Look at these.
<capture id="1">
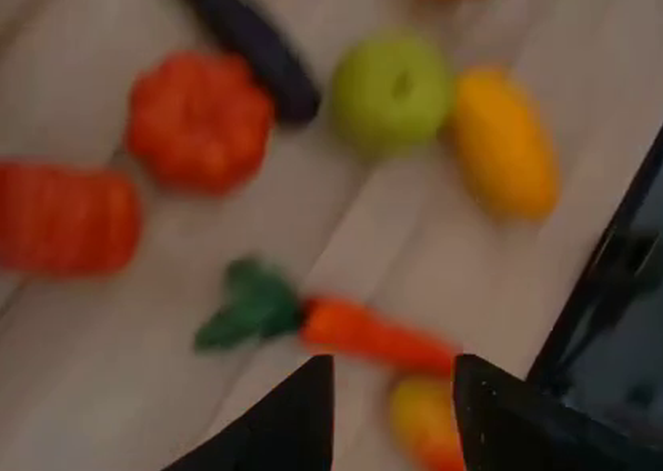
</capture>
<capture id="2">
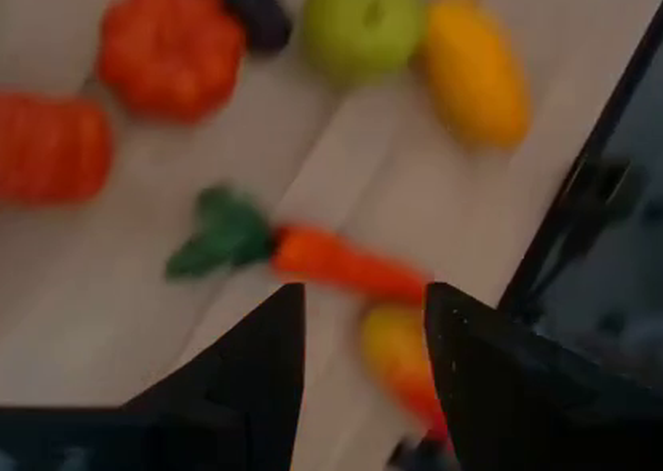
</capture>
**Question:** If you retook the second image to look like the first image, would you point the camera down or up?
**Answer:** up

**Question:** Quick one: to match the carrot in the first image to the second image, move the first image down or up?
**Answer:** up

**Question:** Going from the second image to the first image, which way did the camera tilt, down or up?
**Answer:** up

